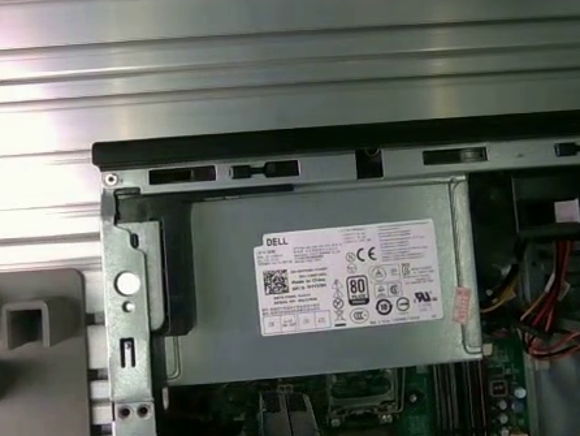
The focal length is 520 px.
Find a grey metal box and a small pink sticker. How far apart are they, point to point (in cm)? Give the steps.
Grey metal box: at (224, 349), depth ≈ 21.4 cm
Small pink sticker: at (462, 293), depth ≈ 21.7 cm
Offset across the image ≈ 10.3 cm
Depth offset = 21.7 − 21.4 = 0.3 cm
Straight-line distance = √(offset across the image² + depth offset²) = √(10.3² + 0.3²) = 10.3 cm
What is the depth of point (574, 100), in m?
0.39
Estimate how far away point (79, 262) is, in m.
0.37
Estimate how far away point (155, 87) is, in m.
0.38
